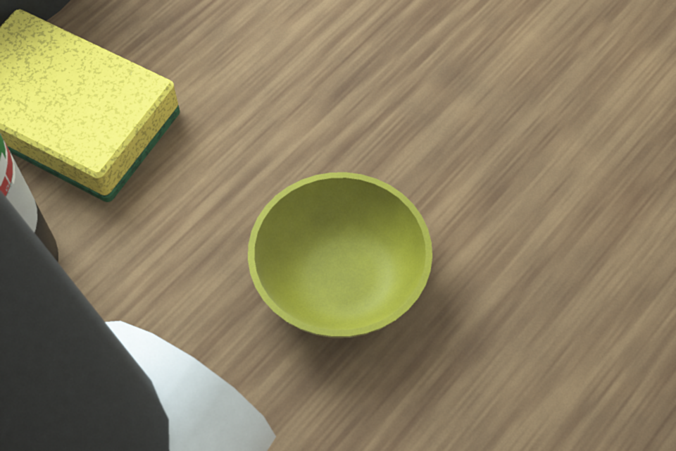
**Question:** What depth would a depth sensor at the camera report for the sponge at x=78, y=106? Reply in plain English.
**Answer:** The camera is 513 mm from the sponge at x=78, y=106.

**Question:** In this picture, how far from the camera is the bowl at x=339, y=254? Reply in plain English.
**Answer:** 498 mm, roughly.

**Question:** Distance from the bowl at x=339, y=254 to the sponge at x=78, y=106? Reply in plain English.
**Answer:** 150 mm

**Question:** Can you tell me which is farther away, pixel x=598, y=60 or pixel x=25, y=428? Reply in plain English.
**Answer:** Pixel x=598, y=60 is the farther one.

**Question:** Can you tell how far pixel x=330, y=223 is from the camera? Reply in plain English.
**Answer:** Pixel x=330, y=223 sits about 503 mm away.

